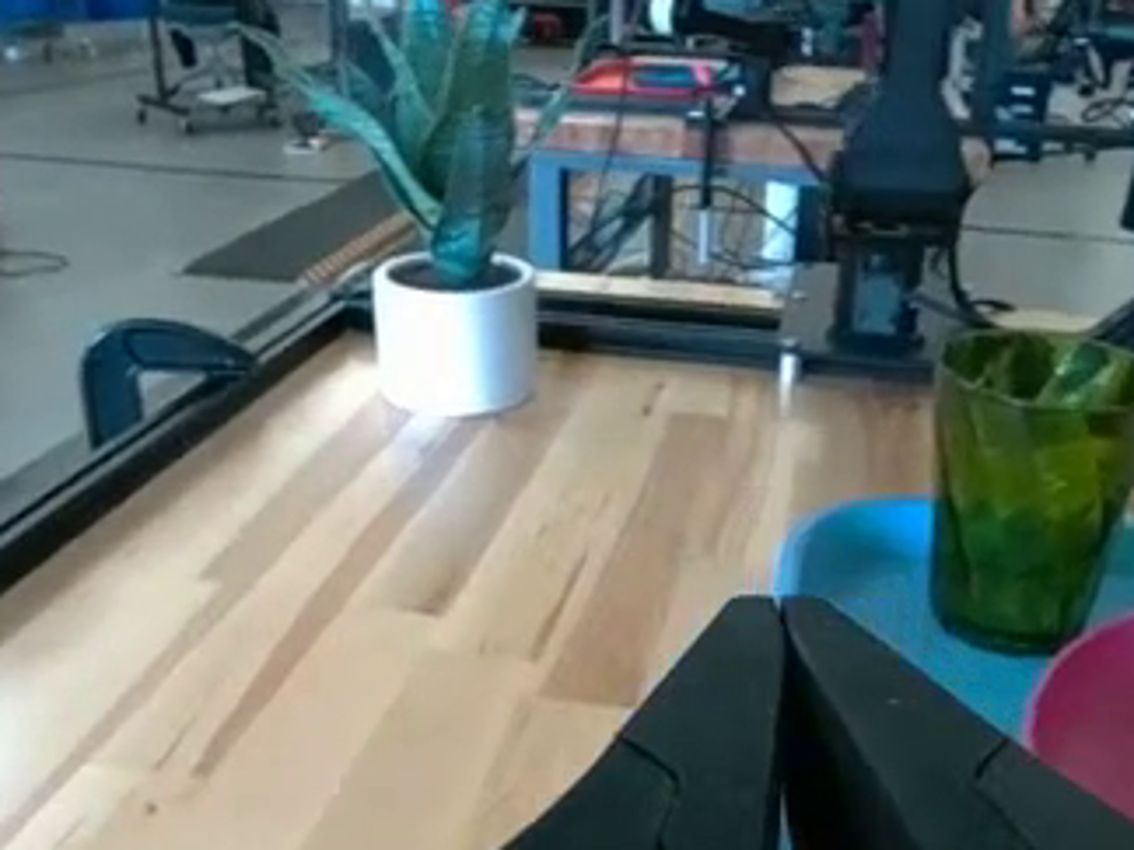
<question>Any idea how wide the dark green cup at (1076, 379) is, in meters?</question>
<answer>0.073 m</answer>
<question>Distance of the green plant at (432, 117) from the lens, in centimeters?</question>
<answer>60.7 cm</answer>
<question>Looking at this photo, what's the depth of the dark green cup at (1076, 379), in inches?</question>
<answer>18.7 in</answer>
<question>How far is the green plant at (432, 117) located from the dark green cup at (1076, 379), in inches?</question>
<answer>14.2 in</answer>
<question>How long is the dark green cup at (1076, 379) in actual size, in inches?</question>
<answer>5.2 in</answer>
